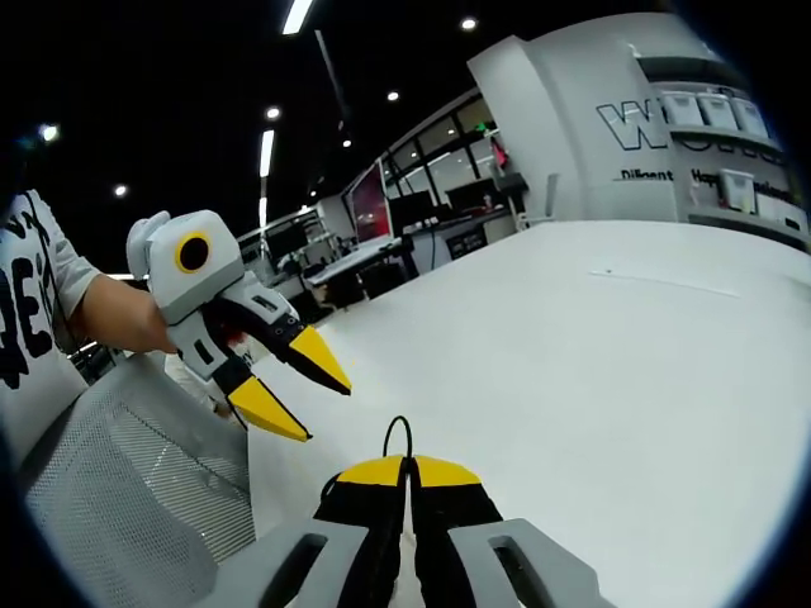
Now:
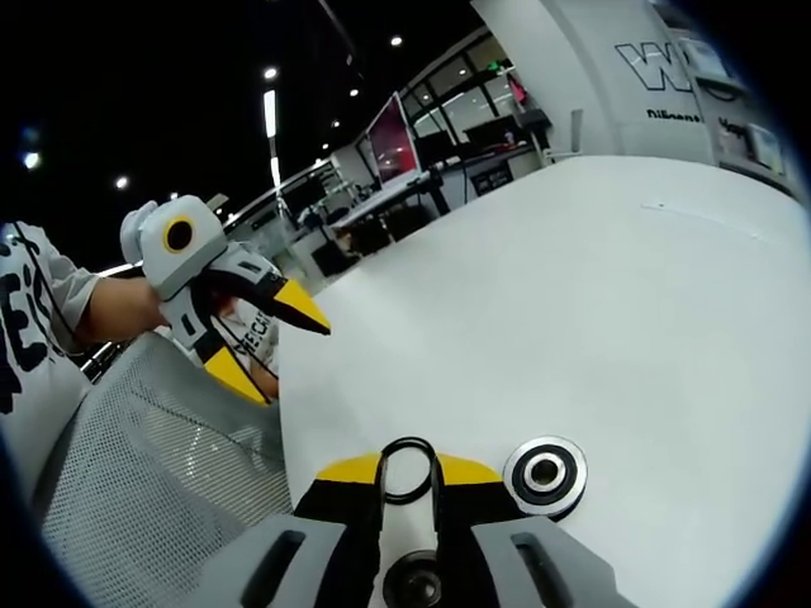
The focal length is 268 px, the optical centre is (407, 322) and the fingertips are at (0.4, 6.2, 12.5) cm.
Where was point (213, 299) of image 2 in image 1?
[221, 331]
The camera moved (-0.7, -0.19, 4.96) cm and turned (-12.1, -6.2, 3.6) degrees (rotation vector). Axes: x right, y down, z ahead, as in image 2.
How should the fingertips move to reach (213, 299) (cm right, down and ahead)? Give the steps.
Match in image 1: (221, 331)
Lens distortion: too large to triangulate
Estimated depth ≈ 20.7 cm
Right of the camera ≈ -18.6 cm
Down from the camera ≈ -2.2 cm
Offset = (right, down, depth) - fingertips = (-18.6, -2.2, 20.7) - (0.4, 6.2, 12.5) = (-19.0, -8.4, 8.2) cm
If I closed now, would that point be between the fingertips? no
